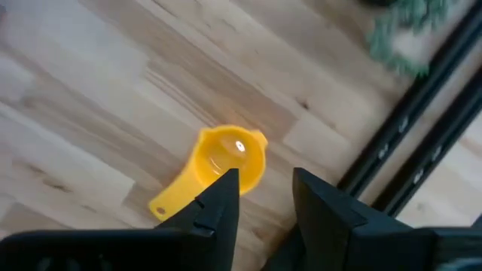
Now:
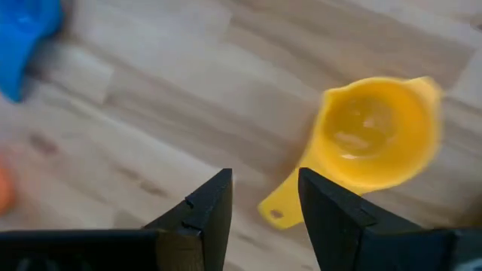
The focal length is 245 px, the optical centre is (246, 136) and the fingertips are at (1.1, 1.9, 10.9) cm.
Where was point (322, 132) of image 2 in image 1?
[197, 155]
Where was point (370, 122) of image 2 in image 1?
[233, 152]
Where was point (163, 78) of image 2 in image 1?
[82, 93]
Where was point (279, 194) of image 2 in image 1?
[162, 195]
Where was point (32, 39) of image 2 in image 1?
out of view
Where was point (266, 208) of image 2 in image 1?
[154, 206]
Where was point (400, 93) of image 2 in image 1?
[248, 139]
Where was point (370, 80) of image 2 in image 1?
[229, 128]
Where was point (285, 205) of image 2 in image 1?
[167, 204]
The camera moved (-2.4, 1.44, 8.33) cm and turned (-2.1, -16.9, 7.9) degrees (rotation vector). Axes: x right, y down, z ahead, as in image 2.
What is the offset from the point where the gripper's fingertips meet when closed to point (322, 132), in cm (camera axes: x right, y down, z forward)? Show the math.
Same point in image 1: (197, 155)
Lens distortion: small
Without the rotation = (197, 155) rotated by (2.1, 16.9, -7.9) degrees = (272, 147)
Disparity in x = 272 - 322 = -50 px
Pixels from centre = 272 - 246 = 26 px
Depth = (focal length * move right - pixels from centre * move ahead) / disparity = (245 * (-2.4) - 26 * 8.33) / (-50) = (-588 - 216.58) / (-50) = -804.58 / (-50) = 16.1 cm
Right of the camera = (x - centre x) * depth / focal length = (322 - 246) * 16.1 / 245 = 5.0 cm
Down from the camera = (y - centre y) * depth / focal length = (132 - 136) * 16.1 / 245 = -0.3 cm
Offset = (right, down, depth) - fingertips = (5.0, -0.3, 16.1) - (1.1, 1.9, 10.9) = (3.9, -2.2, 5.2) cm
Would the fingertips close on that exact spot? no
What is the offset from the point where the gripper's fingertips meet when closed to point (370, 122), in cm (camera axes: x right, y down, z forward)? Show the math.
Same point in image 1: (233, 152)
Lens distortion: small
Without the rotation = (233, 152) rotated by (2.1, 16.9, -7.9) degrees = (308, 140)
Disparity in x = 308 - 370 = -62 px
Pixels from centre = 308 - 246 = 62 px
Depth = (focal length * move right - pixels from centre * move ahead) / disparity = (245 * (-2.4) - 62 * 8.33) / (-62) = (-588 - 516.46) / (-62) = -1104.46 / (-62) = 17.8 cm
Right of the camera = (x - centre x) * depth / focal length = (370 - 246) * 17.8 / 245 = 9.0 cm
Down from the camera = (y - centre y) * depth / focal length = (122 - 136) * 17.8 / 245 = -1.0 cm
Offset = (right, down, depth) - fingertips = (9.0, -1.0, 17.8) - (1.1, 1.9, 10.9) = (7.9, -2.9, 6.9) cm
Would the fingertips close on that exact spot? no
